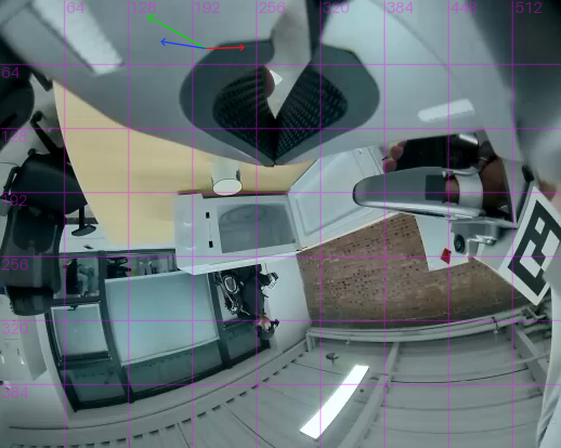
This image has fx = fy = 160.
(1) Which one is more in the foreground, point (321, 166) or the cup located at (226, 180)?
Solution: The nearer to the camera, of point (321, 166) and the cup located at (226, 180), is the cup located at (226, 180).
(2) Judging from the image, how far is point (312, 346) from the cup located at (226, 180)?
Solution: Going straight from point (312, 346) to the cup located at (226, 180) covers 320 cm.
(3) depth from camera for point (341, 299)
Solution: Measured from the camera, point (341, 299) is 264 cm away.
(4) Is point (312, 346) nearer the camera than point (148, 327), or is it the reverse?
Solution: Looking at point (312, 346) and point (148, 327), what sits nearer the lens is point (148, 327).
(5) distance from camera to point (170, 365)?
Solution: In this image, the depth of point (170, 365) is roughly 137 cm.
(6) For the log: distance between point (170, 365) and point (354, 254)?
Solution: Straight-line distance, point (170, 365) to point (354, 254): 323 cm.
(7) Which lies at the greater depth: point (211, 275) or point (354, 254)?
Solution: Between point (354, 254) and point (211, 275), the one that lies farther from the camera is point (354, 254).
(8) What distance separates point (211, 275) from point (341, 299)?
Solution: The segment joining point (211, 275) and point (341, 299) has a length of 223 cm.
